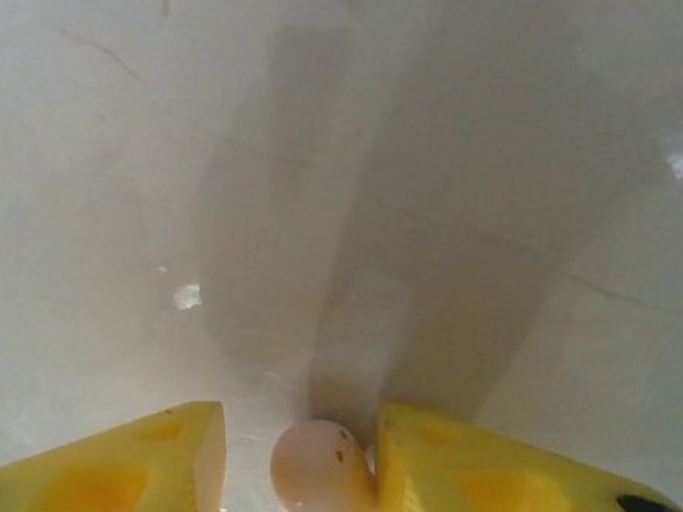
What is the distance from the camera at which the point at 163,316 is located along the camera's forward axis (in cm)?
9.2

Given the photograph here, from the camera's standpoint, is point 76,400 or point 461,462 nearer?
point 461,462

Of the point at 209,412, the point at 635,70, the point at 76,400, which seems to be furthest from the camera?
the point at 76,400

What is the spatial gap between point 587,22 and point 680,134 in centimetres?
1.6

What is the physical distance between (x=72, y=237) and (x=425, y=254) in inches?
2.02

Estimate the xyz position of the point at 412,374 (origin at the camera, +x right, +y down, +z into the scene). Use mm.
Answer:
(10, 17, 90)

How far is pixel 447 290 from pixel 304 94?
1.27 inches

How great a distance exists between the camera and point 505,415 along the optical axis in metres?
0.092

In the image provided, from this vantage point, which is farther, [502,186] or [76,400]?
[76,400]

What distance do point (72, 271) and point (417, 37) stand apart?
0.062 metres

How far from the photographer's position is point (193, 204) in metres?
0.080

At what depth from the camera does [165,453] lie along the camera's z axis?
7.3 centimetres

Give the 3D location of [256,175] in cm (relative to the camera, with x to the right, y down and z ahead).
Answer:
(-1.1, -1.0, 7.6)

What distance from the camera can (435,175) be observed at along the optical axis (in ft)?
0.239

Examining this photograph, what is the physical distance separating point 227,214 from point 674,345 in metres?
0.060

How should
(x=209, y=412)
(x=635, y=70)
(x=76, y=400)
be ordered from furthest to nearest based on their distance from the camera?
(x=76, y=400) → (x=209, y=412) → (x=635, y=70)

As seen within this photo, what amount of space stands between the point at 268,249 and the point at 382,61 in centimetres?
3.0

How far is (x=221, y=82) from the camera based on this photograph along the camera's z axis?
70mm

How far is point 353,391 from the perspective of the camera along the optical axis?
0.308 ft

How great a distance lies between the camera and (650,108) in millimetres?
65

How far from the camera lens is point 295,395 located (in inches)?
3.79

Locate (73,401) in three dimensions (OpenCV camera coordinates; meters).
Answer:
(-0.049, 0.027, 0.106)
